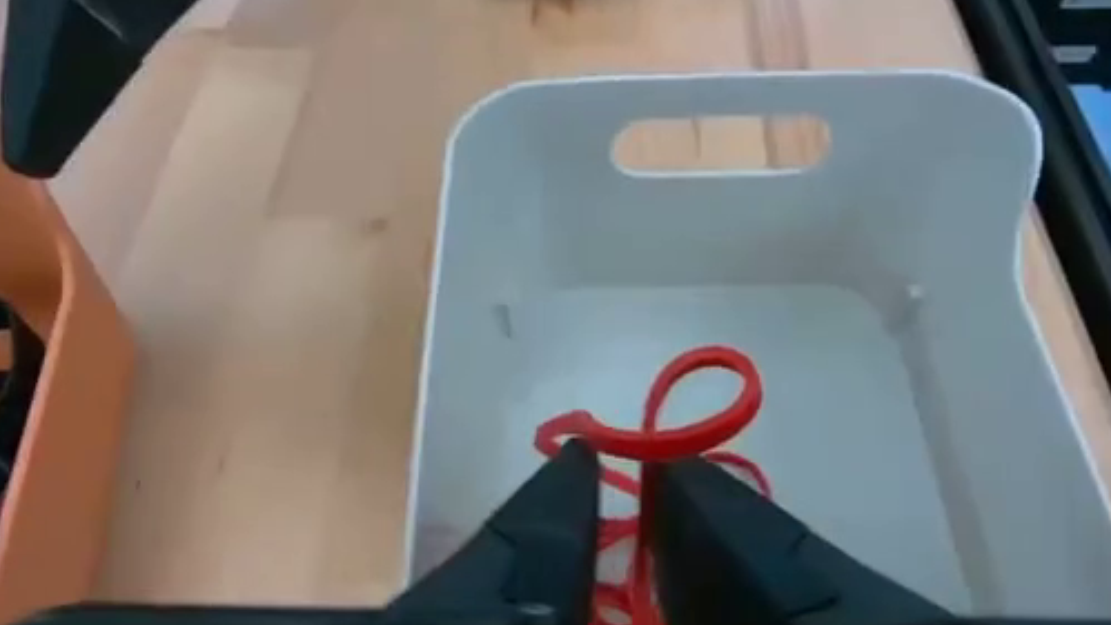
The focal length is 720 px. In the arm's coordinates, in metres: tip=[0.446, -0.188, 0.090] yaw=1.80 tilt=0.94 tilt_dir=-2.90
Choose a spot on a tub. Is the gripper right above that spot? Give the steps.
Tub: at (502, 236)
Where the gripper would land: (598, 621)
Offset right in the picture ≈ -0.025 m
Offset up in the picture ≈ 0.093 m
Picture right, in the arm's axes = (cos(yaw), sin(yaw)) = (cos(1.80), sin(1.80)) = (-0.227, 0.974)
Picture up, in the arm's axes = (-sin(yaw), cos(yaw)) = (-0.974, -0.227)
Move = offset right × picture right + offset up × picture up = -0.025 × (-0.227, 0.974) + 0.093 × (-0.974, -0.227) = (-0.085, -0.045) m
New position = tip + move = (0.446, -0.188) + (-0.085, -0.045) = (0.361, -0.233) m
Length of the move = √((-0.085)² + (-0.045)²) = 0.096 m
Lined up (within 0.02 m)? 0.096 ≥ 0.02, so no
